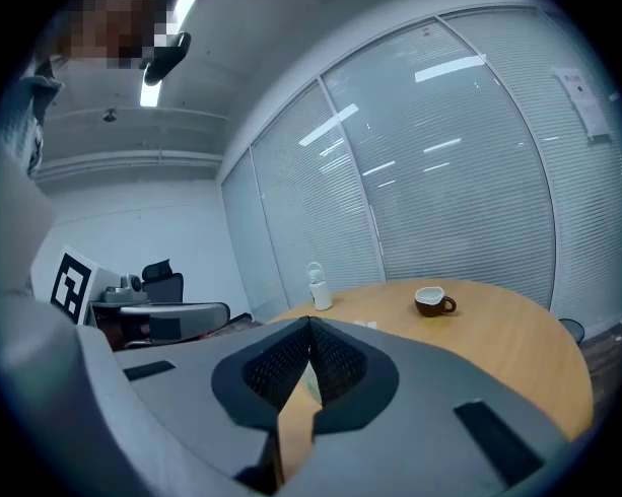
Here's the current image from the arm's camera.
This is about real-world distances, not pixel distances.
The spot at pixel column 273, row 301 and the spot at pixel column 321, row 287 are 1.342 metres apart.
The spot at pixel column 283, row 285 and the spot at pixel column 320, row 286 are 1.022 metres apart.
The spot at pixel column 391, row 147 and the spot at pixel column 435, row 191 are 0.347 metres apart.
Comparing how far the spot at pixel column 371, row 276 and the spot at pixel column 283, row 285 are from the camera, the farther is the spot at pixel column 283, row 285.
